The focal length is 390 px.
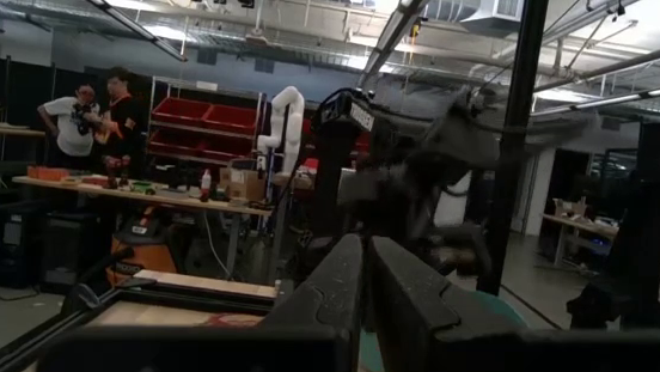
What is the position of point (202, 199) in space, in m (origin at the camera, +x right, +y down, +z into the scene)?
(-0.972, 0.101, 2.967)

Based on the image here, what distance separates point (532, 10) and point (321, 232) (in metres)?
0.569

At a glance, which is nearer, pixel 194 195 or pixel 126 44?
pixel 194 195

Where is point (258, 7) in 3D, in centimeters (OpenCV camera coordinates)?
(-80.2, -200.8, 436.4)

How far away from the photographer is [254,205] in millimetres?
2946

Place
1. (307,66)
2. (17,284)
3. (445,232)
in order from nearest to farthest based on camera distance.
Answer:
(445,232) → (17,284) → (307,66)

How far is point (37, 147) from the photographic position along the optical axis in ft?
12.278

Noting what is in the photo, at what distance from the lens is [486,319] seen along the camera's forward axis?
60 mm

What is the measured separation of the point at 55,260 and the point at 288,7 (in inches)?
131.62

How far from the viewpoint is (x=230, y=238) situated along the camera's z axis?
3.316 metres

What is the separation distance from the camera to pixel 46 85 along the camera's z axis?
4.351 meters

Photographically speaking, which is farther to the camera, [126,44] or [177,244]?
[126,44]

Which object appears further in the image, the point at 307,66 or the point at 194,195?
the point at 307,66

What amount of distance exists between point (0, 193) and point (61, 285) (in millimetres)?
1448

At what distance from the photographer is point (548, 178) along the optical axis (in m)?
4.875

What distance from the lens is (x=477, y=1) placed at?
3512mm

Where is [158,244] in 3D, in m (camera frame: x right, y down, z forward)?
(-1.189, 0.406, 2.685)

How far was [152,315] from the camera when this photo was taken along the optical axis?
705mm

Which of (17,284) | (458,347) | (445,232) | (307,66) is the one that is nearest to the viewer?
(458,347)

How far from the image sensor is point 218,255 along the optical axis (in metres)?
3.360

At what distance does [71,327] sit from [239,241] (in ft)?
9.060

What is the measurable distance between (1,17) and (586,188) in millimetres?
7443

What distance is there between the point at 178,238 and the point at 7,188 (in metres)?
1.754
